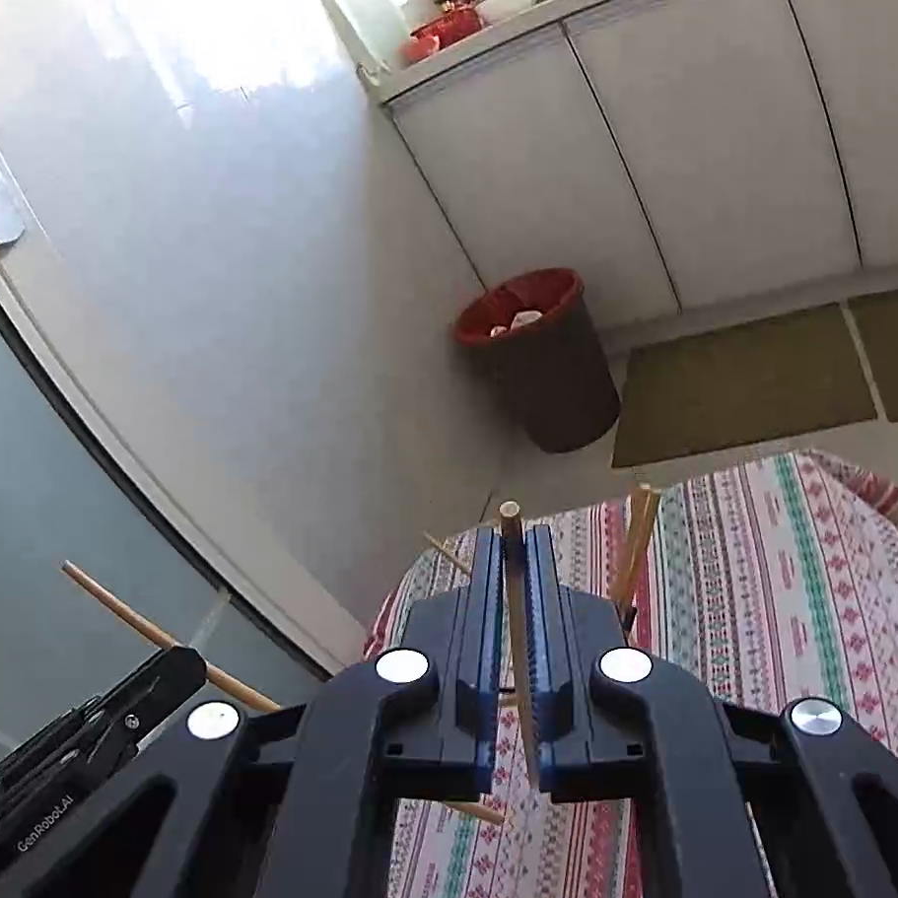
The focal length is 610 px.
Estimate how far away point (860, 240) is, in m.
1.051
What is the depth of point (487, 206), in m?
1.230
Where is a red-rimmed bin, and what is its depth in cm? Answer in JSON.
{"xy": [549, 373], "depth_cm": 112.3}
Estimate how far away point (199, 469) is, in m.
0.537
